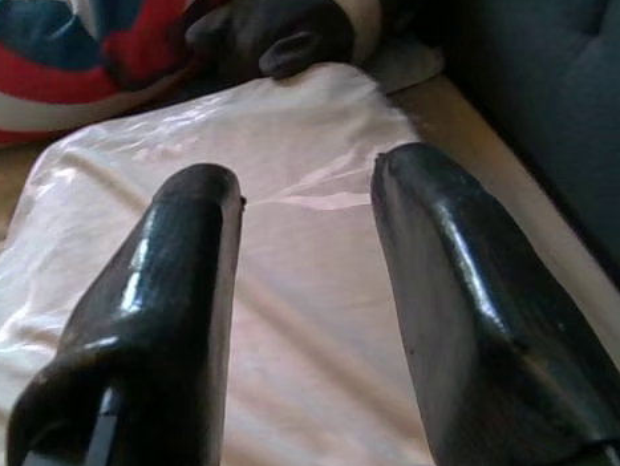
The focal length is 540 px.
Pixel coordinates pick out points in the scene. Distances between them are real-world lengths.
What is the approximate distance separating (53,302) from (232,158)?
0.617ft

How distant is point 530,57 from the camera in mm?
548

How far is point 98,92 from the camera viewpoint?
61.7 cm

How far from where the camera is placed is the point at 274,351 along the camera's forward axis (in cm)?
32.2

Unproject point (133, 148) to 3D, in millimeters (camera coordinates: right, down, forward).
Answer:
(-170, -81, 508)

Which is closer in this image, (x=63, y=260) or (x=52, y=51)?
(x=63, y=260)

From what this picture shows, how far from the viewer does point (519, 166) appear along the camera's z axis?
612mm

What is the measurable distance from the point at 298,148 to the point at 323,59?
0.152m

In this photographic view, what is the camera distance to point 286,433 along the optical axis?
284 millimetres

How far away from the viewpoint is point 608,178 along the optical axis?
0.468 m

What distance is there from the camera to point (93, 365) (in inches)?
2.63

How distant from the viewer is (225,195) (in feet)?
0.270

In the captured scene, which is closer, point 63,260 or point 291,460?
point 291,460

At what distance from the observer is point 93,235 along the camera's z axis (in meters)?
0.428

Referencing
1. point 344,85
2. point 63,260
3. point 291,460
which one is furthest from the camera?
point 344,85

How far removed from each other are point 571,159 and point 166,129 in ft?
1.293

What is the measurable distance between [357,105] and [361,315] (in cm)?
23.1

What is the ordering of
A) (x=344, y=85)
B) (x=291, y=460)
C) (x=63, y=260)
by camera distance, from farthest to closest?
(x=344, y=85), (x=63, y=260), (x=291, y=460)

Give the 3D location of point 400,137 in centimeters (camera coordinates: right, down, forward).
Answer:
(7.8, -8.3, 46.4)

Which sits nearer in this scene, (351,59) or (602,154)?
(602,154)

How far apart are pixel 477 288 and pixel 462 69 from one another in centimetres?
70.4

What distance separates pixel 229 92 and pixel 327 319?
0.314 m

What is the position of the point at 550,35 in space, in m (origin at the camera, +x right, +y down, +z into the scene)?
(0.229, -0.188, 0.511)
